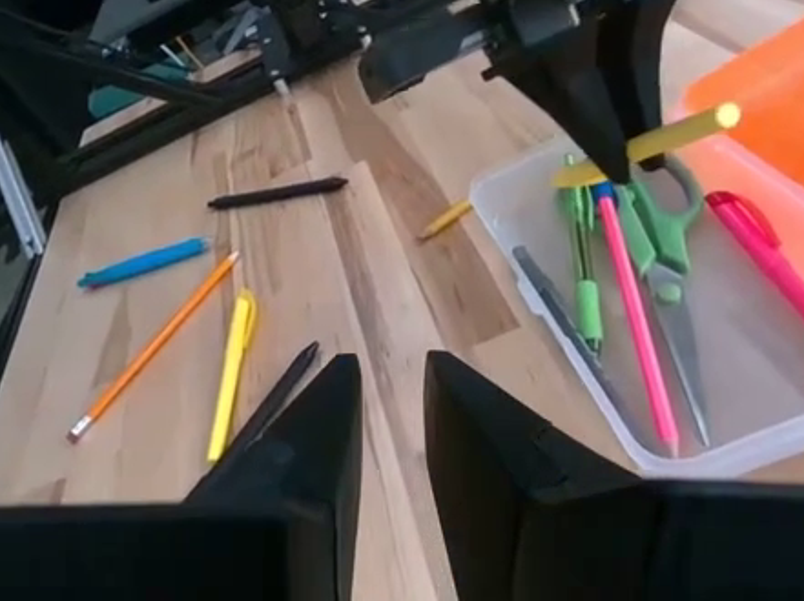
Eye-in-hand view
1. How much more forward travel do the fingers need to be level with the green pen at pixel (x=578, y=199)?
About 24.5cm.
2. quick check: the pink pen at pixel (x=752, y=230) left or right of the tool tip
Right.
3. What's the sideways correction so the jaws line up with the yellow marker at pixel (x=245, y=301)?
Left by 7.3cm.
